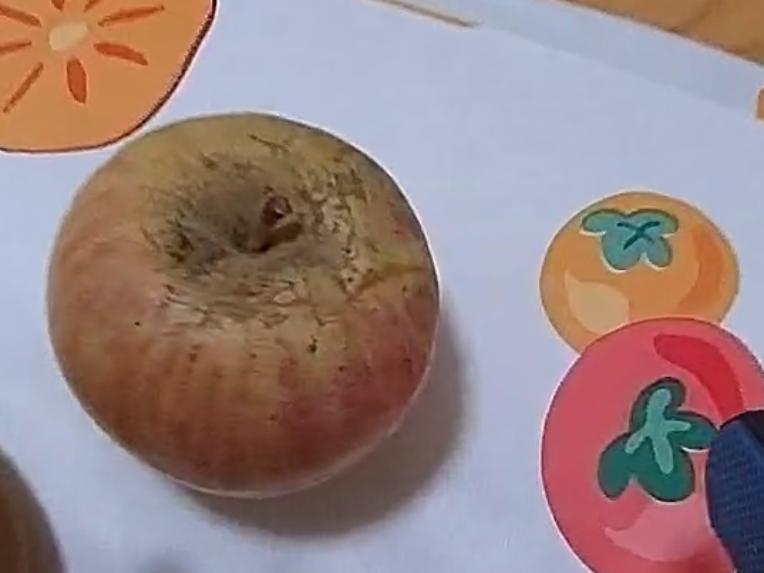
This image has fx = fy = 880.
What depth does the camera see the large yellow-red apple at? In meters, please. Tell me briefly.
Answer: That's 0.135 m.
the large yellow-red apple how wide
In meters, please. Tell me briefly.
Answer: My estimate is 0.066 m.
